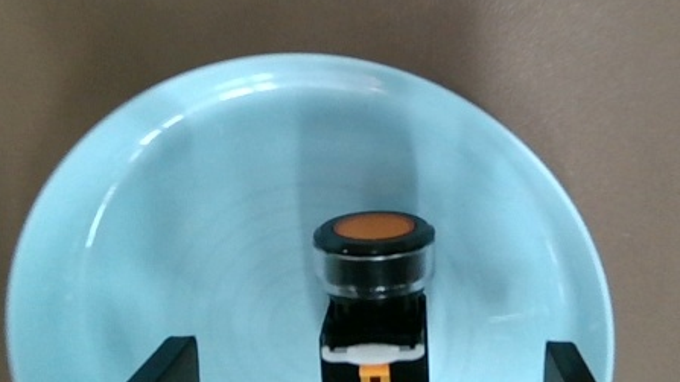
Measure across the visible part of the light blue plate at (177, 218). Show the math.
Physical size ≈ 17.8 cm
Opposite edges: (11, 279), (604, 279)
Apparent size = 604 - 11 = 593 px
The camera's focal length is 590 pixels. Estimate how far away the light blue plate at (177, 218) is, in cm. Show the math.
Distance from the camera = focal length × physical size / apparent size = 590 × 17.8 / 593 = 17.7 cm
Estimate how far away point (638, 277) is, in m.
0.192
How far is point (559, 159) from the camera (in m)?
0.184
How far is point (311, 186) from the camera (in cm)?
18.3
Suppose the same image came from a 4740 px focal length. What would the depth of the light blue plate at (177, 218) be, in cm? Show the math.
Distance from the camera = focal length × physical size / apparent size = 4740 × 17.8 / 593 = 142.3 cm
